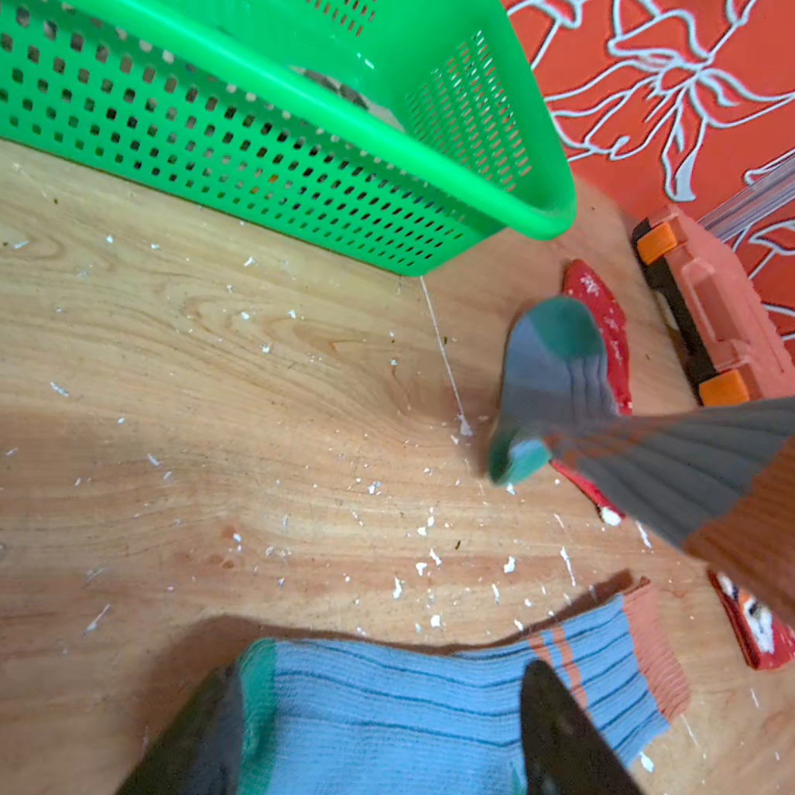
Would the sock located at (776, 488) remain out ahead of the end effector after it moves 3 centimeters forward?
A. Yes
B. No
A
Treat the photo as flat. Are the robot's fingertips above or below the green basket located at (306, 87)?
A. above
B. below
B
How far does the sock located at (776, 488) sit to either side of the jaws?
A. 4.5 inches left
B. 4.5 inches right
B
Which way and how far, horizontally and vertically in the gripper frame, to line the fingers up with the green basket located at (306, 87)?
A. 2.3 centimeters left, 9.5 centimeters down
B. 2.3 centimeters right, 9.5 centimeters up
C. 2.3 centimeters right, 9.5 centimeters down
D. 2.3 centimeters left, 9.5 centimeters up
D
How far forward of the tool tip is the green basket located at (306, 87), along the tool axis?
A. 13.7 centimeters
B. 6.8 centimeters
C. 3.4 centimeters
A
